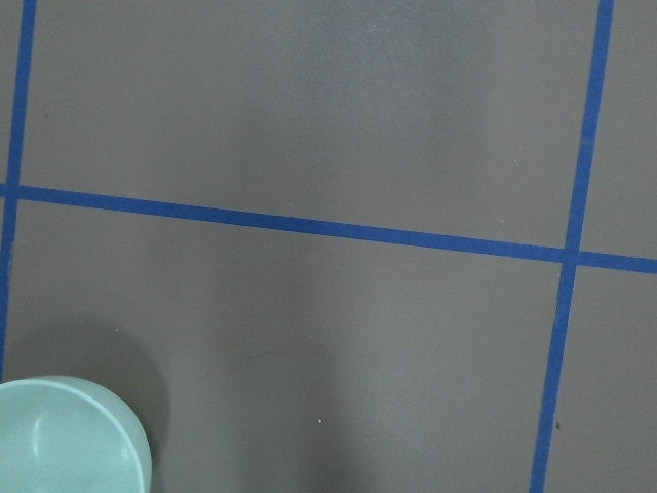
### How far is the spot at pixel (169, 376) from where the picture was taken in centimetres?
about 34.3 cm

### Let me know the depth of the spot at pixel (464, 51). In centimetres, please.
about 32.6 cm

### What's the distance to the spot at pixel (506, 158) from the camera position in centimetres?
about 32.8 cm

